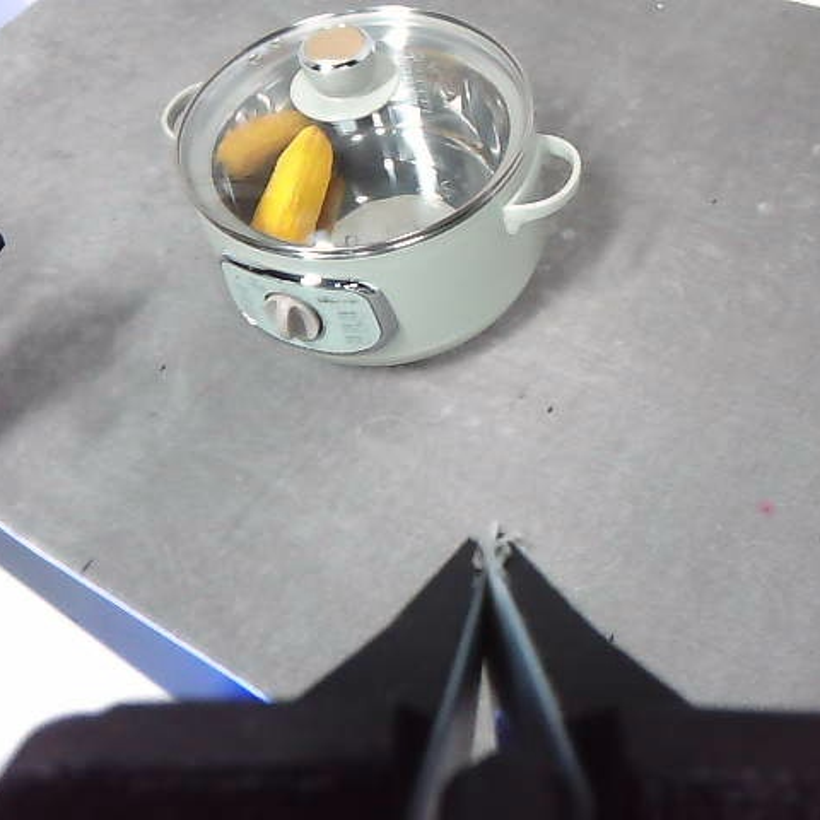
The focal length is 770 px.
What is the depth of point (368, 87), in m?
0.539
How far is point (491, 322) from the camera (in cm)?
55.6
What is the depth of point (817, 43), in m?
0.719
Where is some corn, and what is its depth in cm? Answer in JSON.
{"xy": [289, 205], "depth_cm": 55.0}
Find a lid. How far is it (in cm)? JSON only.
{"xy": [357, 132], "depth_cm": 58.0}
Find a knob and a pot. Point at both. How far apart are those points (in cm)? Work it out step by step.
Knob: at (294, 316), depth ≈ 49.2 cm
Pot: at (415, 169), depth ≈ 61.1 cm
Gap in the image plane ≈ 14.6 cm
Depth gap = 61.1 − 49.2 = 11.9 cm
Straight-line distance = √(gap in the image plane² + depth gap²) = √(14.6² + 11.9²) = 18.8 cm
